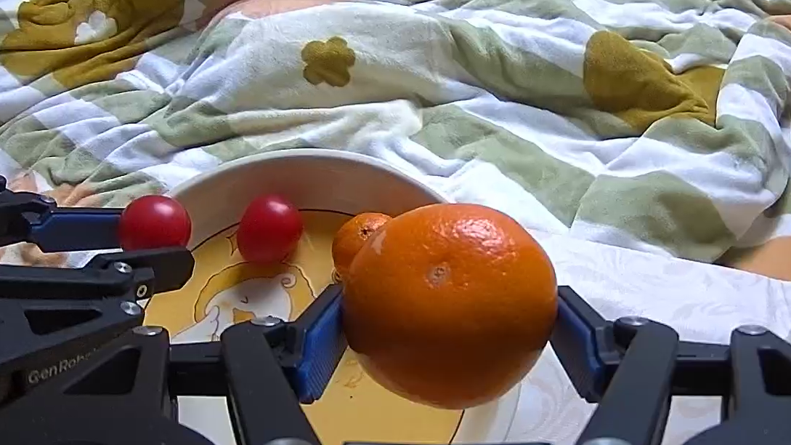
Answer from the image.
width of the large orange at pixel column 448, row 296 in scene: 0.048 metres
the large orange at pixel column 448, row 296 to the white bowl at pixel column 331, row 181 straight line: 0.156 metres
